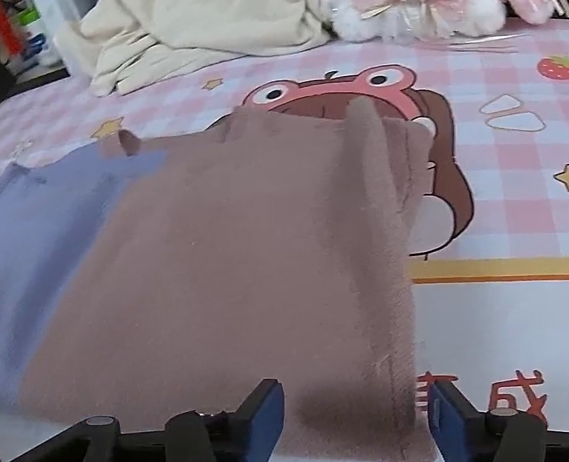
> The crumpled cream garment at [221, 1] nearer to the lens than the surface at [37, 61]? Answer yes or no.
Yes
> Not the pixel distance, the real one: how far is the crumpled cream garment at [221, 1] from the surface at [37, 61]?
About 0.426 meters
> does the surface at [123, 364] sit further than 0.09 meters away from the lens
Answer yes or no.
Yes
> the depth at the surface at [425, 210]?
About 0.261 meters
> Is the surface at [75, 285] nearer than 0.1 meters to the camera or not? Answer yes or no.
No
